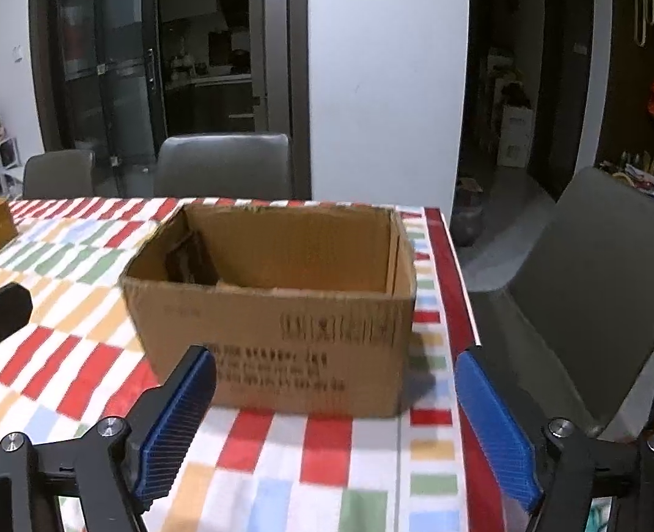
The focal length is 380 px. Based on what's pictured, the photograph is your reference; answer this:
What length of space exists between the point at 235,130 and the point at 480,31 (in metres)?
2.787

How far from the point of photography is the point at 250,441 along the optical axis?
0.313 meters

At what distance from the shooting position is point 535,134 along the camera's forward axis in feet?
9.579

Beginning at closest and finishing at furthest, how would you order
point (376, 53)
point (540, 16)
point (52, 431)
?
point (52, 431) → point (376, 53) → point (540, 16)

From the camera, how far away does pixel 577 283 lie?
24.14 inches

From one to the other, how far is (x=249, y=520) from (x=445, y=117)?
1.402m

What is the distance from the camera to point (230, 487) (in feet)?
0.893

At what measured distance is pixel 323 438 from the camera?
318mm

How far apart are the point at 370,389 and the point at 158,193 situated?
793mm

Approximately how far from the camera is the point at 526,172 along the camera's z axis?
10.243ft

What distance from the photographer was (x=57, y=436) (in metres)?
0.288

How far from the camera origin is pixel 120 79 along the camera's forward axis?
148.6cm

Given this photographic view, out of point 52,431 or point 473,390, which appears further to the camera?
point 52,431

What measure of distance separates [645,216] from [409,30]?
1.048 meters

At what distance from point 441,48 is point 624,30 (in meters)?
1.498

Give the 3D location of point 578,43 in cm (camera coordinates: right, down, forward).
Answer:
(188.5, -163.9, 198.4)

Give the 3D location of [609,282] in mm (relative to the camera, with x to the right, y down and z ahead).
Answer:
(498, 37, 529)

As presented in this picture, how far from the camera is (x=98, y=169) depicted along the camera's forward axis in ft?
5.873

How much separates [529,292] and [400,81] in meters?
0.912

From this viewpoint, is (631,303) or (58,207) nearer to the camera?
(631,303)

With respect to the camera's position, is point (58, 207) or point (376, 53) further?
point (376, 53)

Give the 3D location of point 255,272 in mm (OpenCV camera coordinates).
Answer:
(-80, 7, 418)

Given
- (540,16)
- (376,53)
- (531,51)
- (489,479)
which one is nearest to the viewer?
(489,479)
